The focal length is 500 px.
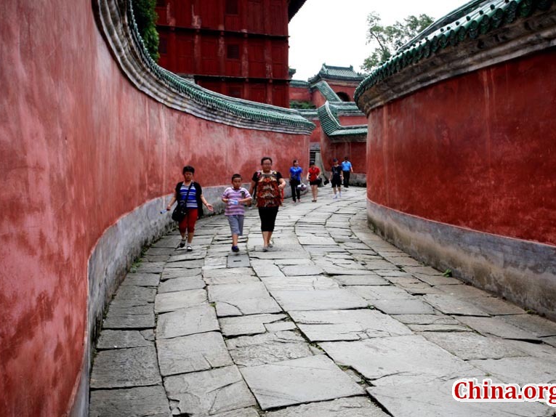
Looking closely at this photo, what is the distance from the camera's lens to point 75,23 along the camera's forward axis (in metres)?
3.19

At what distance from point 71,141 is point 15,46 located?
1.15 metres

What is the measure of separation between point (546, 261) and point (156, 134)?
684cm

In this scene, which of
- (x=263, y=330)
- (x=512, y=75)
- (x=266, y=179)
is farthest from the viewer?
(x=266, y=179)

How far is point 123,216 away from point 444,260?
4.37m

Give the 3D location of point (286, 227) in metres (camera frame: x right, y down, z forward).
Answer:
(0.20, 0.41, 11.06)

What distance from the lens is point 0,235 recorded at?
1.70 meters

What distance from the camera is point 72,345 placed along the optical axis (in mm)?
2682

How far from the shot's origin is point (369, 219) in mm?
11141

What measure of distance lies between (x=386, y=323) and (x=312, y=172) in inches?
492

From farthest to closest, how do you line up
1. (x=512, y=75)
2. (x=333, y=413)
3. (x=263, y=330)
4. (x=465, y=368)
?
1. (x=512, y=75)
2. (x=263, y=330)
3. (x=465, y=368)
4. (x=333, y=413)

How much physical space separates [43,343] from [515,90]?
197 inches

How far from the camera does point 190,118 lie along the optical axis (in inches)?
458

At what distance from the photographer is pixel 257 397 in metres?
3.18

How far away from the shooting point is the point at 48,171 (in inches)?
90.0

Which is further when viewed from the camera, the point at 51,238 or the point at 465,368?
the point at 465,368

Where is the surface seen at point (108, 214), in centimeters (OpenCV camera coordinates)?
(-182, 7, 542)

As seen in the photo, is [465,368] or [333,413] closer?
[333,413]

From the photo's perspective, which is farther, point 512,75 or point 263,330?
point 512,75

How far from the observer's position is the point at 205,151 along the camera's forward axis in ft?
42.0

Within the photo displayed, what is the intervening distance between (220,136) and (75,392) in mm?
11682

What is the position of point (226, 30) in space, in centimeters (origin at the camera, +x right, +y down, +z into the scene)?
(-242, -836, 2345)

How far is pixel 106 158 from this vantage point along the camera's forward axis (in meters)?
5.24
